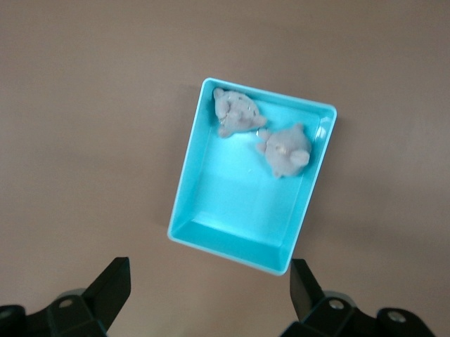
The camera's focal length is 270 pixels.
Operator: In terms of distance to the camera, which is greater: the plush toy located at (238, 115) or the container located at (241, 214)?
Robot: container
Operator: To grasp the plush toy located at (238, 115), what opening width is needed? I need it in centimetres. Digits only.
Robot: 8.2
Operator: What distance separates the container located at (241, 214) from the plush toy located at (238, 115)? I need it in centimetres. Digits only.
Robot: 22.9
